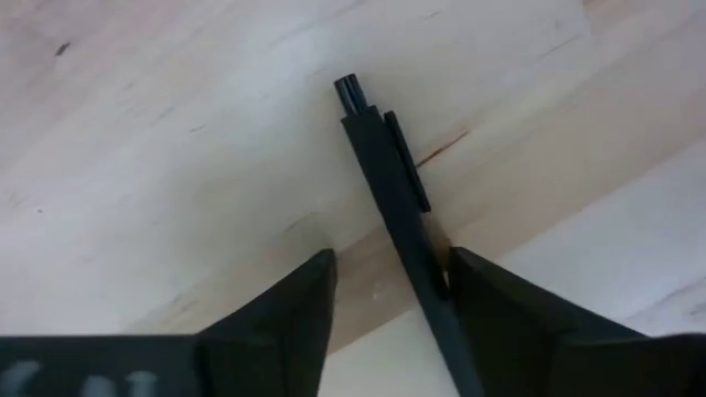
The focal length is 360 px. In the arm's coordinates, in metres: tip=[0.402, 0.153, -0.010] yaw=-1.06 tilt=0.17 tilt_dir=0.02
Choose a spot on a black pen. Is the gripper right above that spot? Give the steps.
Black pen: at (388, 189)
Where the gripper would land: (389, 264)
Gap right in the image ≈ -0.002 m
Gap up in the image ≈ 0.025 m
Image right, in the arm's axes = (cos(yaw), sin(yaw)) = (cos(-1.06), sin(-1.06)) = (0.489, -0.872)
Image up, in the arm's axes = (-sin(yaw), cos(yaw)) = (0.872, 0.489)
Move = gap right × image right + gap up × image up = -0.002 × (0.489, -0.872) + 0.025 × (0.872, 0.489) = (0.021, 0.014) m
New position = tip + move = (0.402, 0.153) + (0.021, 0.014) = (0.423, 0.167) m
Distance to move = √(0.021² + 0.014²) = 0.025 m
Lined up (within 0.02 m)? 0.025 ≥ 0.02, so no
